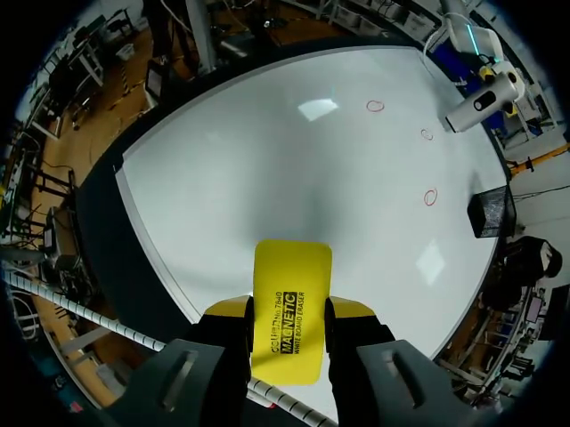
Straight-line distance, the yellow eraser at [291, 307] to the whiteboard at [294, 170]: 5.9 in.
Straight-line distance, the surface at [256, 367] to the surface at [369, 231]: 7.2 in.
Straight-line distance, the surface at [313, 331] to the surface at [261, 146]: 7.5 in.
Straight-line distance, the surface at [321, 224] to the surface at [264, 175]: 3.2 in.
From the look of it, the surface at [264, 175] is 7.9 in from the camera.
The yellow eraser at [291, 307] sits 3.7 in from the camera.
From where the picture was taken, the whiteboard at [294, 170] is about 8.1 in away.
